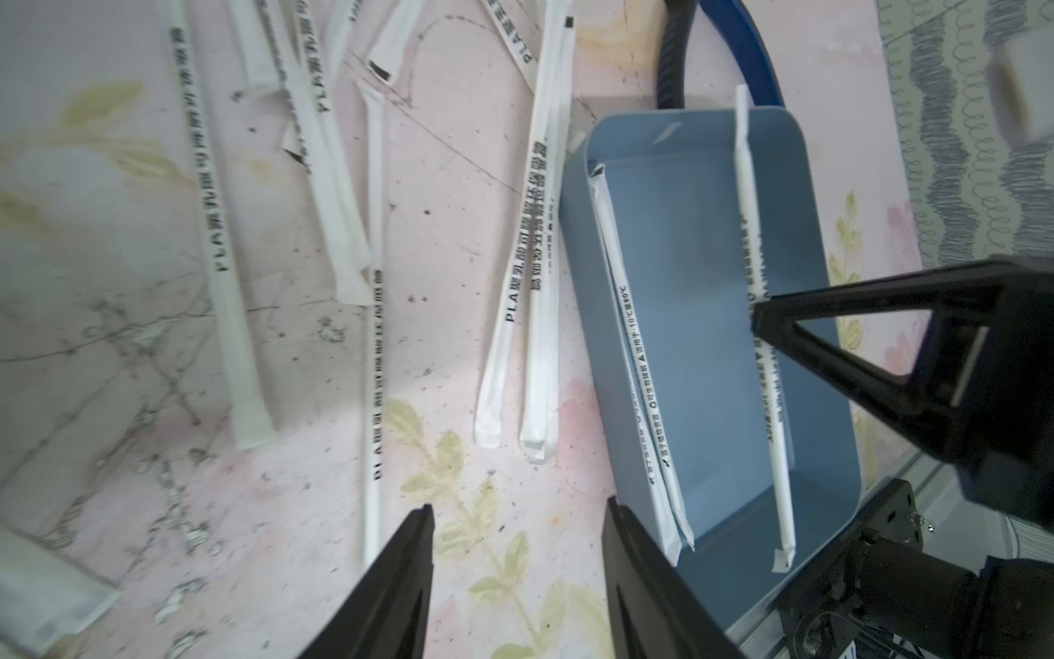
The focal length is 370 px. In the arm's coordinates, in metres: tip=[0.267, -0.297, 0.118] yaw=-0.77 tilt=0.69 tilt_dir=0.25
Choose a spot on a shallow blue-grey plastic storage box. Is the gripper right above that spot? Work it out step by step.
Shallow blue-grey plastic storage box: at (671, 172)
Spot straight below the gripper: (442, 450)
Gap right in the picture ≈ 0.151 m
Gap up in the picture ≈ 0.162 m
Picture right, in the arm's axes = (cos(yaw), sin(yaw)) = (cos(-0.77), sin(-0.77)) = (0.718, -0.696)
Picture up, in the arm's axes = (-sin(yaw), cos(yaw)) = (0.696, 0.718)
Move = gap right × picture right + gap up × picture up = 0.151 × (0.718, -0.696) + 0.162 × (0.696, 0.718) = (0.221, 0.011) m
Goal = tip + move = (0.267, -0.297) + (0.221, 0.011) = (0.488, -0.286) m
Distance to move = √(0.221² + 0.011²) = 0.221 m
Lined up (within 0.02 m)? 0.221 ≥ 0.02, so no
